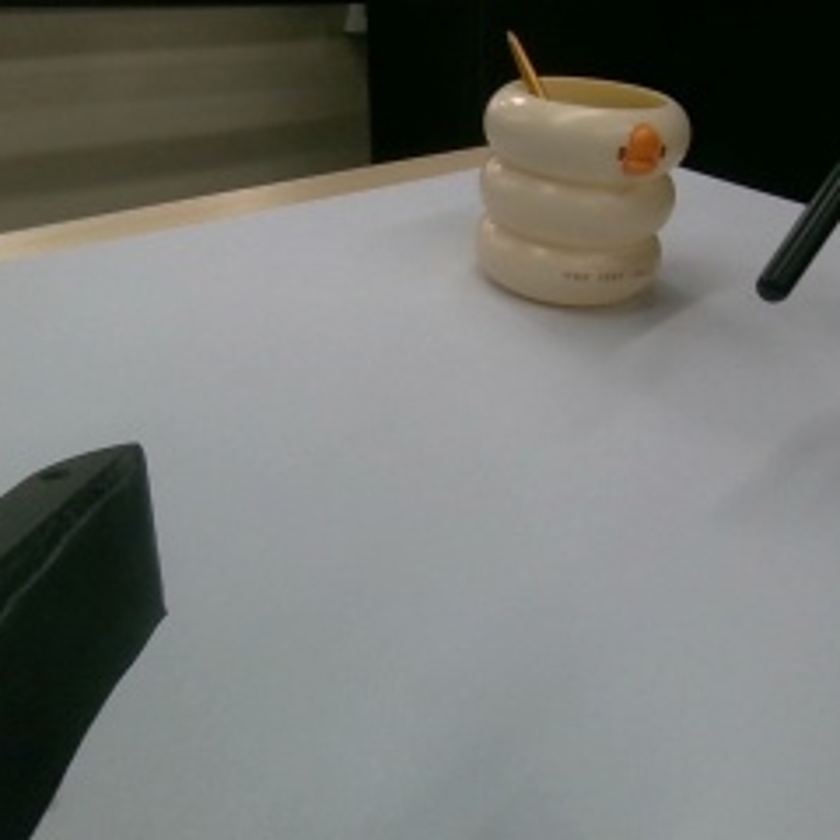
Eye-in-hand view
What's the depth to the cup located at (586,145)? 343 mm, roughly.
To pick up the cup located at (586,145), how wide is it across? Approximately 96 mm.
